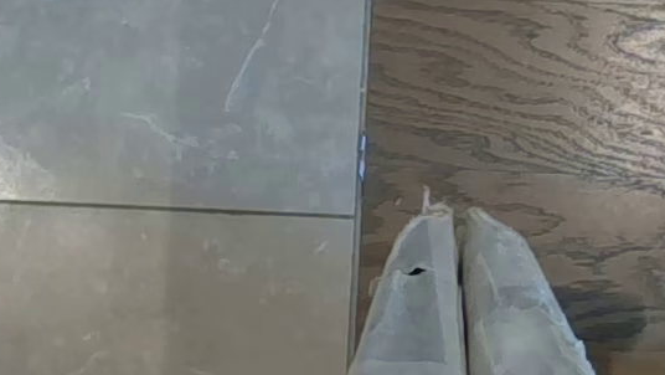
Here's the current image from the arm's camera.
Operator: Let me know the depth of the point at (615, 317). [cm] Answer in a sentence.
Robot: The point at (615, 317) has a depth from the camera of 57.7 cm.
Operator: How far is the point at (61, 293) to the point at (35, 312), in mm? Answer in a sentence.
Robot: The vector from the point at (61, 293) to the point at (35, 312) has a length of 25 mm.
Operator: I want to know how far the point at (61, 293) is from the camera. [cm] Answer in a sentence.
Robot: Looking through the camera, the point at (61, 293) is about 61.5 cm away.
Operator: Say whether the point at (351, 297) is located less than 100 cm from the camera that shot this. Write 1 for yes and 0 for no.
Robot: 1
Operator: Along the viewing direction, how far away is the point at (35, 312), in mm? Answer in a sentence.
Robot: The point at (35, 312) sits 616 mm from the camera.
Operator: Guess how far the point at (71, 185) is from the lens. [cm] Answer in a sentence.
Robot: Seen from the camera, the point at (71, 185) lies at a depth of 62.4 cm.
